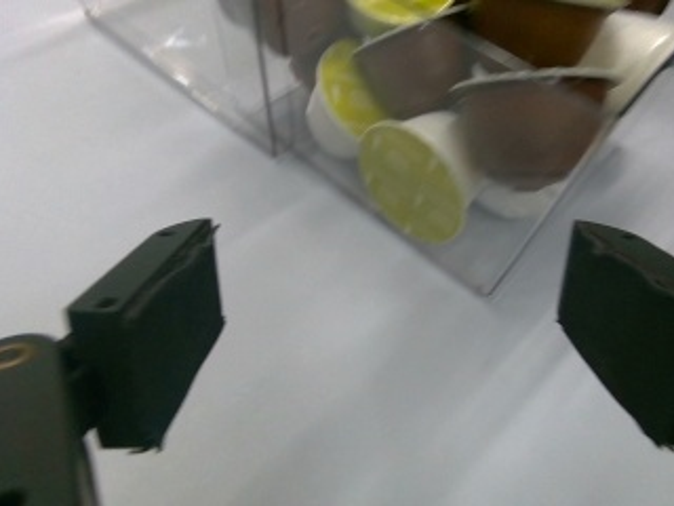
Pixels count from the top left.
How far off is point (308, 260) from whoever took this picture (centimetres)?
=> 19.9 cm
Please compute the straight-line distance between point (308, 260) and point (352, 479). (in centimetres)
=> 8.8 cm
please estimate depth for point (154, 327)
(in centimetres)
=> 7.8 cm
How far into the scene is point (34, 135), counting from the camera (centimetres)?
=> 24.3 cm
